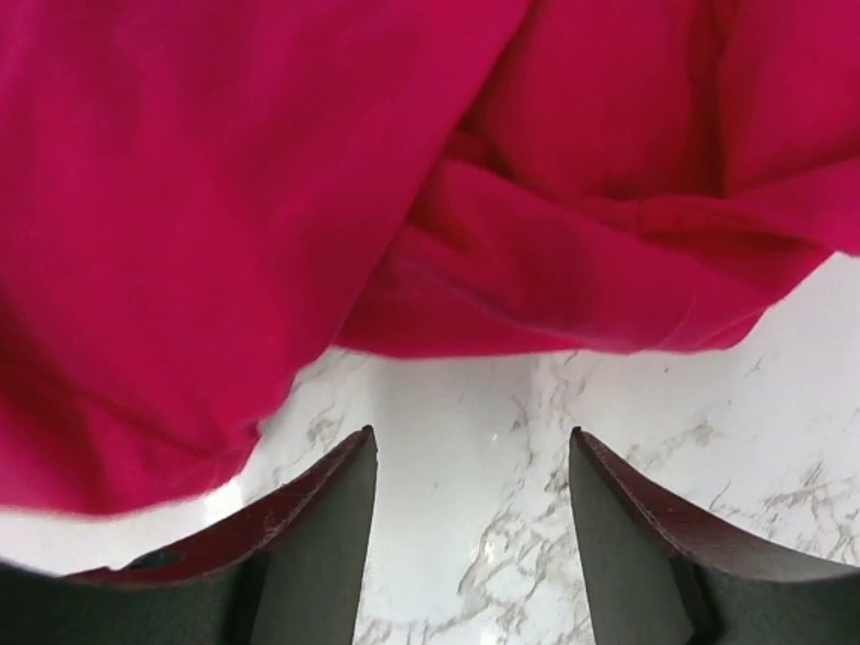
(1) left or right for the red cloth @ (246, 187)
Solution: From the hand's current position, the red cloth @ (246, 187) is to the left.
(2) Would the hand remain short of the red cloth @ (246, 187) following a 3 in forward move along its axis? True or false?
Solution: False
